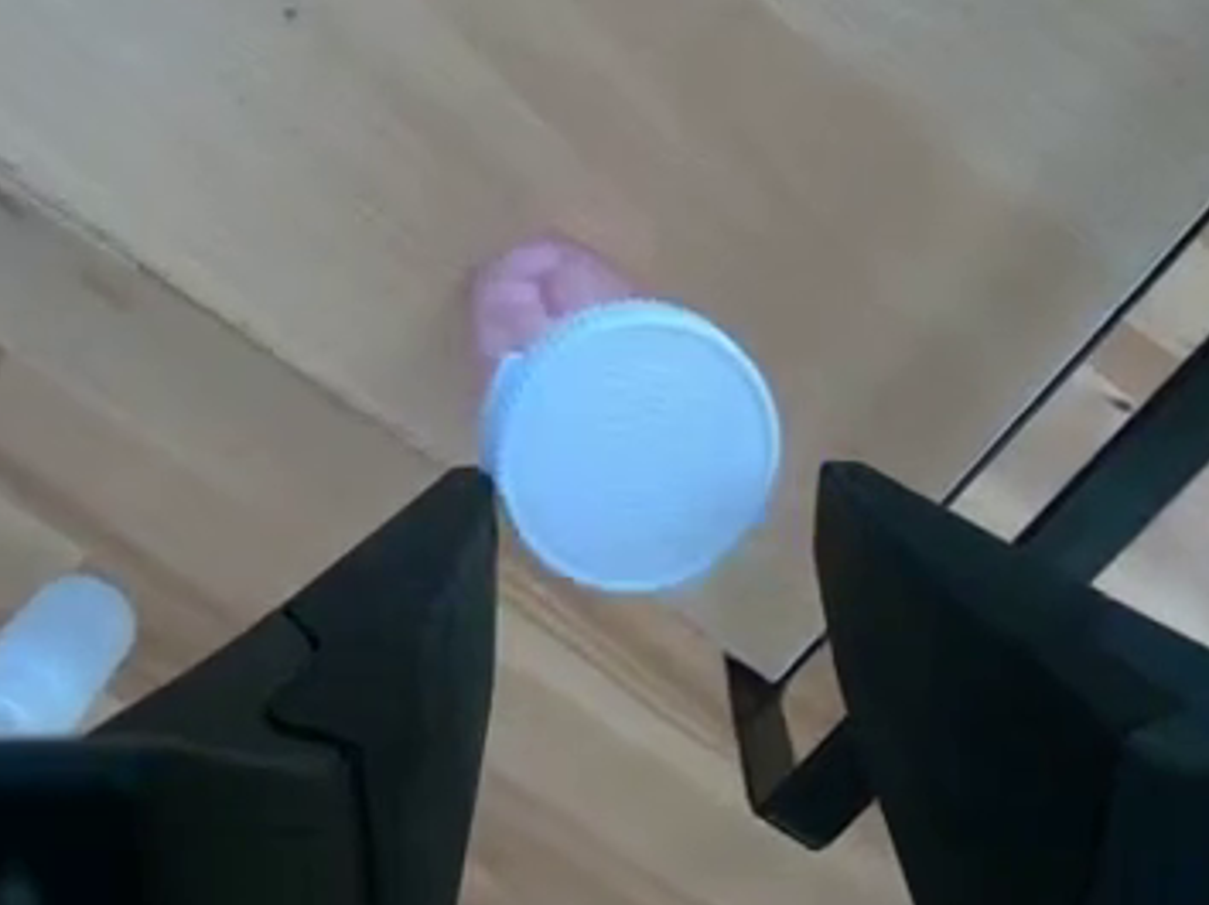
1. How wide should I open the fingers to get around the white cap located at (633,425) in millimeters? Reply in plain English.
I'd say 26 mm.
